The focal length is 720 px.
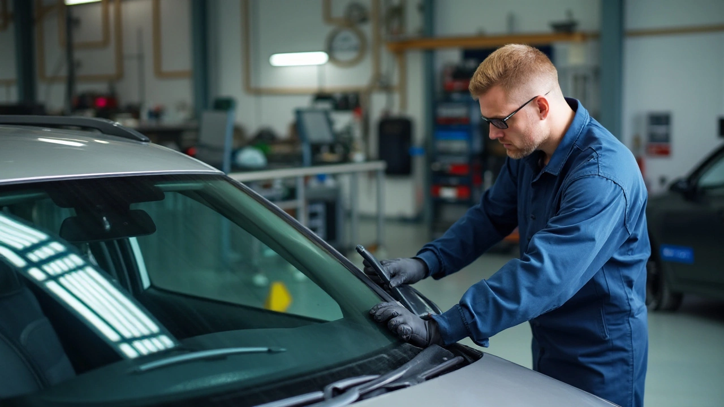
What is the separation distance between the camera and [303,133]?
6.27 metres

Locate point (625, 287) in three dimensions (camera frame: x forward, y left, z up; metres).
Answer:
(1.67, -0.61, -0.20)

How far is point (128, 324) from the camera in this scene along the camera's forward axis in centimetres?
132

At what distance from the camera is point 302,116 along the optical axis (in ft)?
20.6

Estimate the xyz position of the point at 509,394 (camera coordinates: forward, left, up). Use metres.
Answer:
(1.31, -0.27, -0.35)

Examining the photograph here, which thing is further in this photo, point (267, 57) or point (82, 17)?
point (82, 17)

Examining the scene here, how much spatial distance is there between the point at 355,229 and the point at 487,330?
5.31 meters

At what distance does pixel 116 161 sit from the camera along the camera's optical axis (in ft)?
5.00

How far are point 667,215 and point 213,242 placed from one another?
319cm

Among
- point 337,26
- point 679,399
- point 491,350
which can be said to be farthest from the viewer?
point 337,26

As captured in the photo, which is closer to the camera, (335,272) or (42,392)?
(42,392)

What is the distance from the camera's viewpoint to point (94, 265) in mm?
1451

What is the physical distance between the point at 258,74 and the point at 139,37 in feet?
8.27

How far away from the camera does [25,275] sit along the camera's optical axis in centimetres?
137

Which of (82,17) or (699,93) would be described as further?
(82,17)

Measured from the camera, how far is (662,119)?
7582 millimetres

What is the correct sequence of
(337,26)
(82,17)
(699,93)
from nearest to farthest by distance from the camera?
1. (699,93)
2. (337,26)
3. (82,17)

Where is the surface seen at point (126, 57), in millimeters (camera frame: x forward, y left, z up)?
(11898, 3908, 2422)

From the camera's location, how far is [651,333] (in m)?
4.41

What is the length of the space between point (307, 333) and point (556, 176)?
71cm

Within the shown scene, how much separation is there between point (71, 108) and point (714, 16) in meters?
8.24

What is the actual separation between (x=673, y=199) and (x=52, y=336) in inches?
163

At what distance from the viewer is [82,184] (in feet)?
4.71
